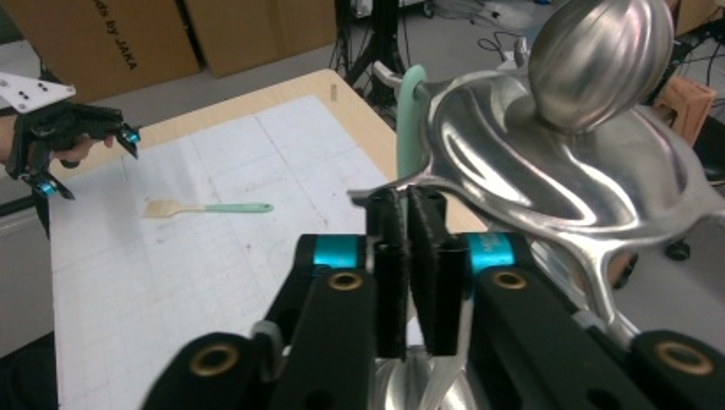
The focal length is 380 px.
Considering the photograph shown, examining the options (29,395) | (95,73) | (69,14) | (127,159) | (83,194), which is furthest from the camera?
(95,73)

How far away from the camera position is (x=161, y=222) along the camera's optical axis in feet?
1.943

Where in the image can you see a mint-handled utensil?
(412,109)

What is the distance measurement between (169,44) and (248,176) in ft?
5.181

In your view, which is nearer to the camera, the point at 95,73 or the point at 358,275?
the point at 358,275

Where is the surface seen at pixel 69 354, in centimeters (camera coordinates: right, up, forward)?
(-35.9, -18.4, 46.6)

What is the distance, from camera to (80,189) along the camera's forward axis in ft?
2.104

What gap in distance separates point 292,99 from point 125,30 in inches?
56.18

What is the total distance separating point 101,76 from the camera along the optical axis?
5.843 feet

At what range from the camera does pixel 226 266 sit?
54.0 centimetres

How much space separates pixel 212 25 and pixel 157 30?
0.252 m

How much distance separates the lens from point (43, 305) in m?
1.186

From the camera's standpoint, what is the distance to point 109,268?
542 millimetres

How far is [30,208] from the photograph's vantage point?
1.417m

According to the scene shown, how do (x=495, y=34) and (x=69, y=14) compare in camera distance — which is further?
(x=495, y=34)

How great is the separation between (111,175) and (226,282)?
0.325m

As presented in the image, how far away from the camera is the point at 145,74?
187.5 cm

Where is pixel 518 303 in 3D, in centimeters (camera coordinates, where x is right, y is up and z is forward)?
(2.6, -1.6, 6.3)
